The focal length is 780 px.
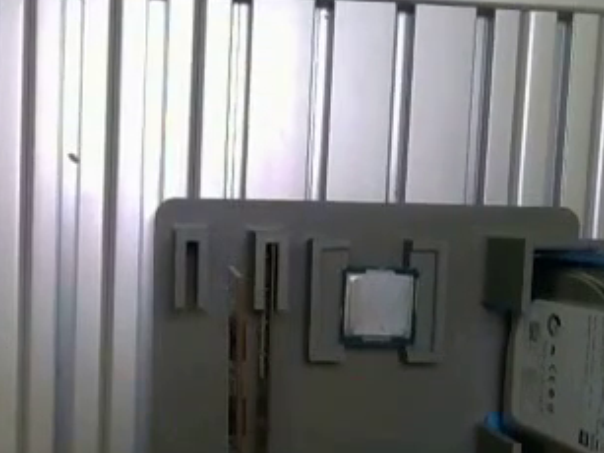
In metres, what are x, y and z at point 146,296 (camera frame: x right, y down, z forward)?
(-0.075, 0.033, 0.367)

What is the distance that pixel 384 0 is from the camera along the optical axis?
390 millimetres

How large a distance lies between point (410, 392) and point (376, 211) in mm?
89

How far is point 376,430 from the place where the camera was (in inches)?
14.96

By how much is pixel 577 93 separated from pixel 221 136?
175mm

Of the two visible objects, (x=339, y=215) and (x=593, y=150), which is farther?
(x=593, y=150)

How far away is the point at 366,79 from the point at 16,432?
24.0cm

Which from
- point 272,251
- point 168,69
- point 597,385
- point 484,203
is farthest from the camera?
point 484,203

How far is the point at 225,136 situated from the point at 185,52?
4.4cm

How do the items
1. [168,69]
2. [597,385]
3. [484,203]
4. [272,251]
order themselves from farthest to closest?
[484,203], [168,69], [272,251], [597,385]

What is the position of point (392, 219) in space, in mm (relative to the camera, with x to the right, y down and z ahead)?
(41, -3, 380)

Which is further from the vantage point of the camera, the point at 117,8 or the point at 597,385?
the point at 117,8

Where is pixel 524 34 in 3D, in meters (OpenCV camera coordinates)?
(0.105, -0.091, 0.403)

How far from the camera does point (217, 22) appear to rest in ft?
1.228

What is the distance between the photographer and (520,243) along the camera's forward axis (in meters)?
0.359

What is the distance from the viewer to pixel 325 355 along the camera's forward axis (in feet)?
1.201

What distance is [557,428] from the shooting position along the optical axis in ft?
1.120

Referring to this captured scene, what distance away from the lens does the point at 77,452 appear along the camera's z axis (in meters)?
0.361

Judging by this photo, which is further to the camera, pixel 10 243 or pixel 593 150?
pixel 593 150

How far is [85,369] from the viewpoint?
362 millimetres

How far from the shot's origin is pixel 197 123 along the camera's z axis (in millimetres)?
372

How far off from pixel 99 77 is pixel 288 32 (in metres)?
0.092
